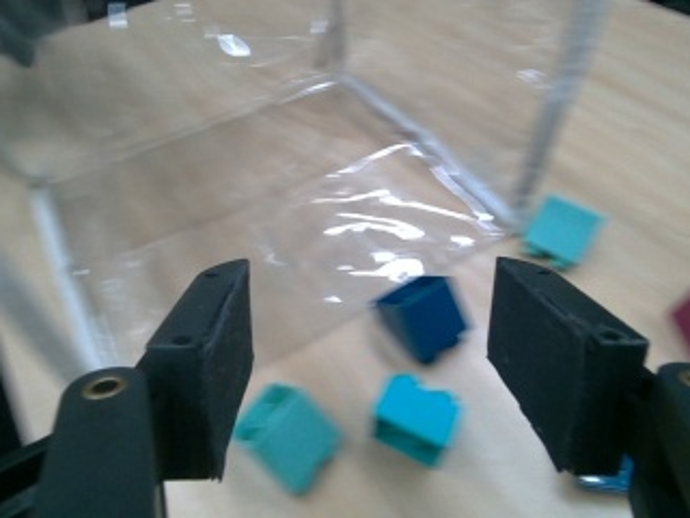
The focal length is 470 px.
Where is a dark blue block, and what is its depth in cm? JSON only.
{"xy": [425, 316], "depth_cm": 21.8}
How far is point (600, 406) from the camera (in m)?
0.074
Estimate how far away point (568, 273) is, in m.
0.260
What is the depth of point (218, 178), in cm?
31.6
